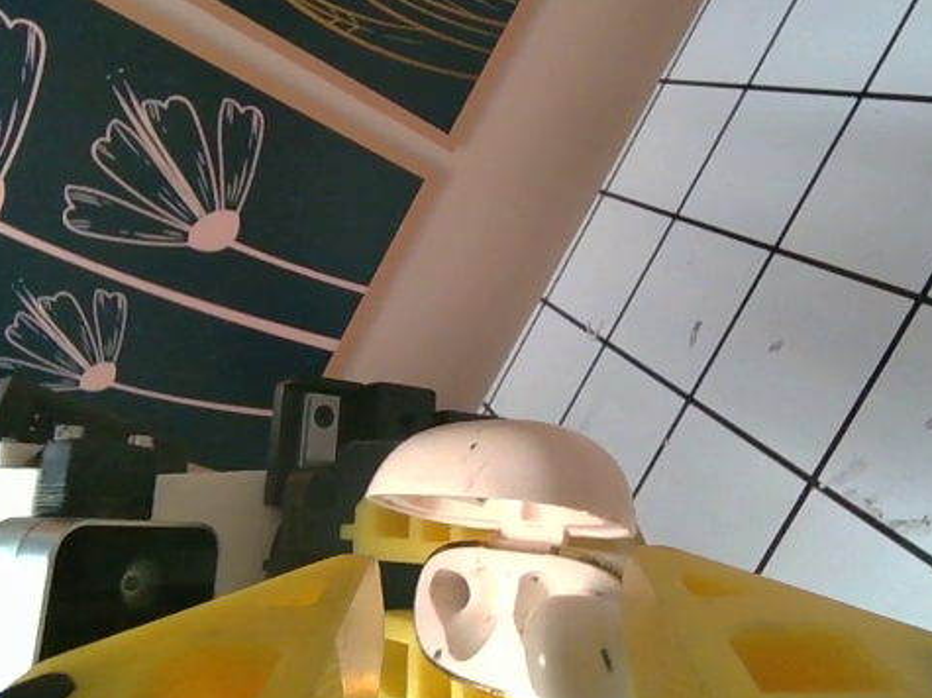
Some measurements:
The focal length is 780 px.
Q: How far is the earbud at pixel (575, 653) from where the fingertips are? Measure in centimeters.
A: Distance is 1.3 centimeters.
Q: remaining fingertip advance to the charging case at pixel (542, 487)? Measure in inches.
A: Still 0.6 inches.
